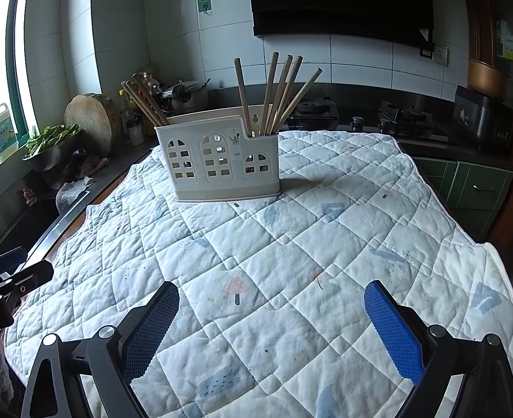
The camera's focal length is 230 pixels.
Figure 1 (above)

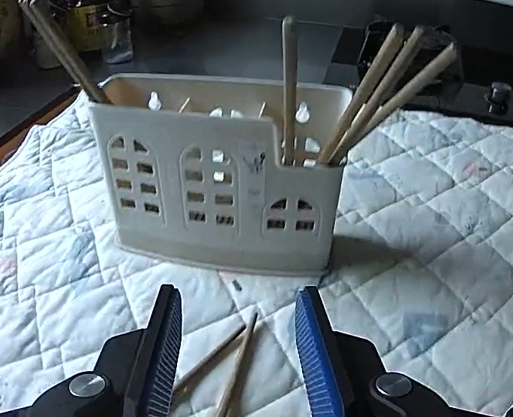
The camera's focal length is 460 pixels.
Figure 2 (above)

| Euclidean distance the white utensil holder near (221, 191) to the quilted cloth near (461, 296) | 21.9 centimeters. |
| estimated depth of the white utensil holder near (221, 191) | 34.1 centimeters. |
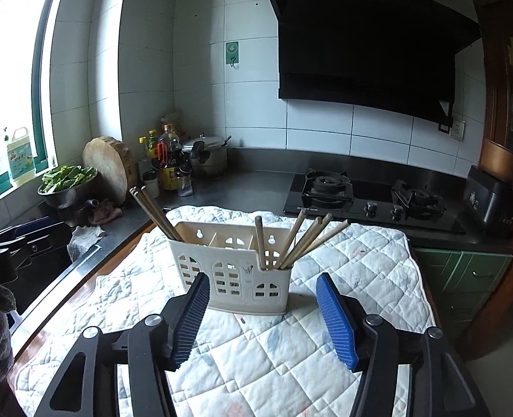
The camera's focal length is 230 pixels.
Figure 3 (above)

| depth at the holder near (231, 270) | 31.8 centimeters. |
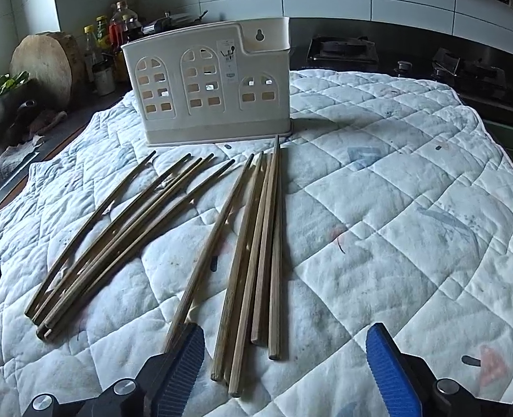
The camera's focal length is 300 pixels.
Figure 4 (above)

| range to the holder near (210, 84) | 32.0 centimeters. |
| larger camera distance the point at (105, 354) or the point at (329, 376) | The point at (105, 354). |
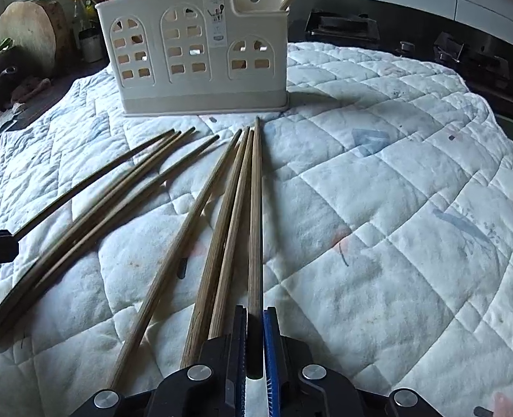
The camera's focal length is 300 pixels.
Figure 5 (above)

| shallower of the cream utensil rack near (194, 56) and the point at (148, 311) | The point at (148, 311). |
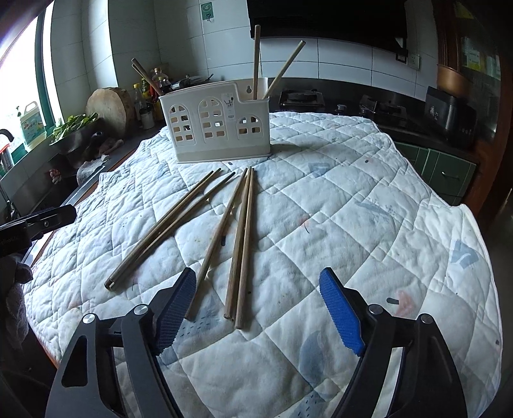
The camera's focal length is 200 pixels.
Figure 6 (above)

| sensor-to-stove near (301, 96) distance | 74.1 centimeters. |
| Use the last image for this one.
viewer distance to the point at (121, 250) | 21.1 centimeters. |
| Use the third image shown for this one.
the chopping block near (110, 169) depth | 72.7 centimeters. |
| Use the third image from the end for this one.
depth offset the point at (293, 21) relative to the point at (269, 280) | 79.3 centimeters. |
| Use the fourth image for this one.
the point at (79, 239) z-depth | 24.9 centimeters. |
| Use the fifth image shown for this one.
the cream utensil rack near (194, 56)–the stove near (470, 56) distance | 81.3 centimeters. |
